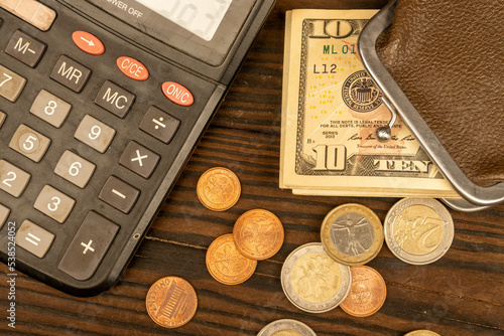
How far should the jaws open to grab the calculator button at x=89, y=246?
roughly 0.5 in
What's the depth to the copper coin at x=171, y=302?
roughly 9.1 in
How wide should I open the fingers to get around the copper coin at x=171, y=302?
roughly 0.7 in
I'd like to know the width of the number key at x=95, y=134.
roughly 0.5 in
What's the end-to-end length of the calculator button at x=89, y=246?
roughly 0.9 in
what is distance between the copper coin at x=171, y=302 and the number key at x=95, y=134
roughly 2.8 in
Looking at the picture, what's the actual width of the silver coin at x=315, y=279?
roughly 1.1 in
